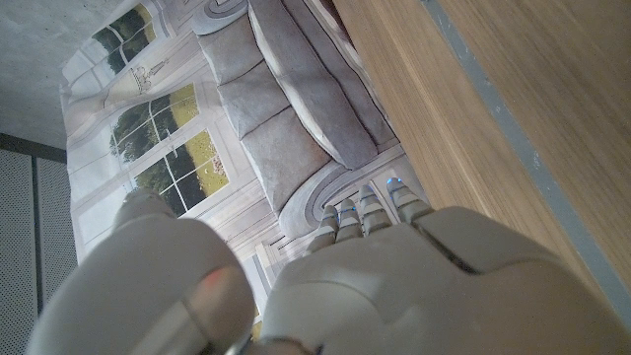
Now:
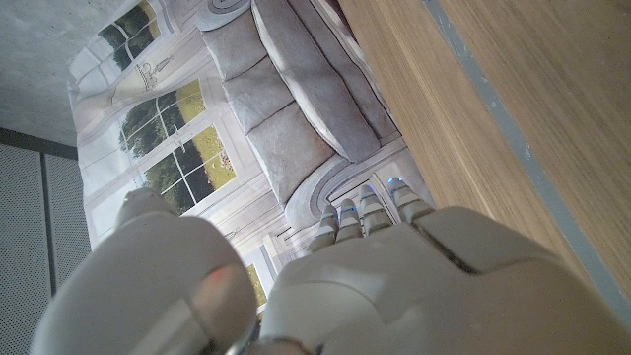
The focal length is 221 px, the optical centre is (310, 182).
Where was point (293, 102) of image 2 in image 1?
[289, 107]
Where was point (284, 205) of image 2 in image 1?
[278, 213]
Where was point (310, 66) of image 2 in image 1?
[306, 71]
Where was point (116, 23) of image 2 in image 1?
[111, 26]
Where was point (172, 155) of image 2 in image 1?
[163, 160]
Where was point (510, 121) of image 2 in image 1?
[516, 127]
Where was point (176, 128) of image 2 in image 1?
[169, 132]
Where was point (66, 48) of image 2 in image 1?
[60, 51]
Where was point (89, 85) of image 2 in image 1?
[81, 88]
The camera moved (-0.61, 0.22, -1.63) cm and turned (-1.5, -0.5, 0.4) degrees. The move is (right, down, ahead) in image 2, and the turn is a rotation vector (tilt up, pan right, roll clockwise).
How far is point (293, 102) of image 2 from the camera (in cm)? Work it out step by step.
Match in image 1: (289, 107)
Lens distortion: small
Corrected for the turn = (289, 107) rotated by (1.5, 0.5, -0.4) degrees = (290, 101)
Disparity in x = 290 − 293 = -3 px, too small to triangulate
Estimated depth ≈ 54.8 cm
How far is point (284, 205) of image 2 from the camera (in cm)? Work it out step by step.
Match in image 1: (278, 213)
Lens distortion: small
Corrected for the turn = (278, 213) rotated by (1.5, 0.5, -0.4) degrees = (280, 207)
Disparity in x = 280 − 284 = -4 px, too small to triangulate
Estimated depth ≈ 50.8 cm
